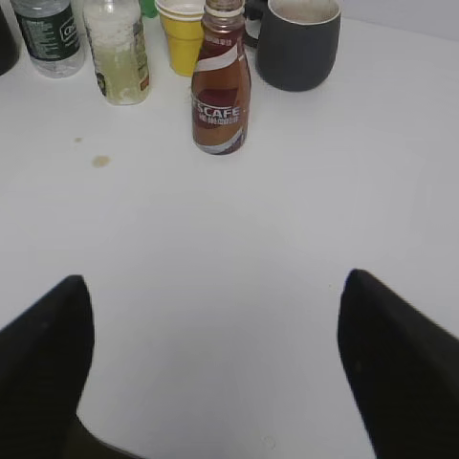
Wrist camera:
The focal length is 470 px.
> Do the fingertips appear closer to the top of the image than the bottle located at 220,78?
No.
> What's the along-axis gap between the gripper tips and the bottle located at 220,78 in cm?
30.8 cm.
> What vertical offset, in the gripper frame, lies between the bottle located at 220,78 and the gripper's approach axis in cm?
Up: 1.2 cm.
